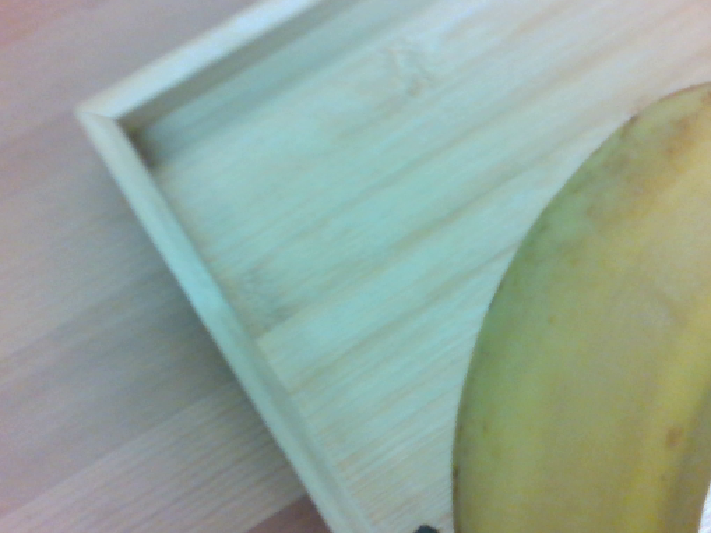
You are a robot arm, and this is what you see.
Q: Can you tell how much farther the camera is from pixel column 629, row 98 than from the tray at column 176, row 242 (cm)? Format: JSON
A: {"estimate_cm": 3.8}
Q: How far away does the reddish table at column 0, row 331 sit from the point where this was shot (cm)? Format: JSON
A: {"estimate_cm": 25.3}
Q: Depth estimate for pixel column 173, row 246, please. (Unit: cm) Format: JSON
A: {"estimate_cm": 24.0}
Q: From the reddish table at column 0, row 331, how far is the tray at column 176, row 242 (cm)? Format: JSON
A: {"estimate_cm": 6.2}
